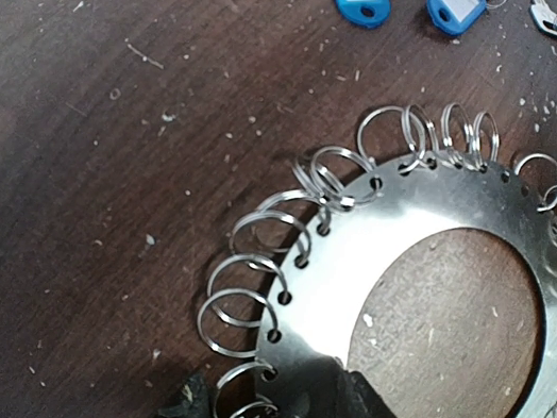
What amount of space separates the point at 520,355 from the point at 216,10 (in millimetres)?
177

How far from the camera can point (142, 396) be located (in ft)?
0.307

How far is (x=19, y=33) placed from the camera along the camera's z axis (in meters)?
0.109

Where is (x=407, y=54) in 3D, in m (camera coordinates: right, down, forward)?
(0.051, -0.060, 0.126)

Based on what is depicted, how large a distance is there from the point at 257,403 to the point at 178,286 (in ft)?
0.138

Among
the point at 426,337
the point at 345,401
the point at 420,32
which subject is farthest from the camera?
the point at 420,32

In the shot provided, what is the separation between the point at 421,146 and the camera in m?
0.118

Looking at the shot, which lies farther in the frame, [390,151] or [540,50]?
[540,50]

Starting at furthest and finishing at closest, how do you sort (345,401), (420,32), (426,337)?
1. (420,32)
2. (426,337)
3. (345,401)

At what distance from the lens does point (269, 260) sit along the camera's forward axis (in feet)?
0.341

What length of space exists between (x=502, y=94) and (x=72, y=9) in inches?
7.27

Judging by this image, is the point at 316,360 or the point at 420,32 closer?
the point at 316,360

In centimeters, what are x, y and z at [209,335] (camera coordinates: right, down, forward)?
(-2.0, 3.7, 9.9)

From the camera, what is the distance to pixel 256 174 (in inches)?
4.32

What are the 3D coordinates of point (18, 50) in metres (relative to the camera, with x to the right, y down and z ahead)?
(-0.105, -0.064, 0.108)

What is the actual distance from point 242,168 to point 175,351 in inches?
2.33

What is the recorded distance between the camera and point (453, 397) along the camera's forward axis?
0.104m

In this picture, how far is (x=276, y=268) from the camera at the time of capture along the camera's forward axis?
0.103 m

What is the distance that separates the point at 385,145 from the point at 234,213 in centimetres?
5.6

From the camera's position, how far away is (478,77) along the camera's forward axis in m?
0.129

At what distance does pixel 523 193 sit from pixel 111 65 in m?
0.162

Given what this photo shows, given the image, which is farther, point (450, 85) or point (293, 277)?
point (450, 85)

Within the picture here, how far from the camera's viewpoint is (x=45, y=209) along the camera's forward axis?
0.100 metres
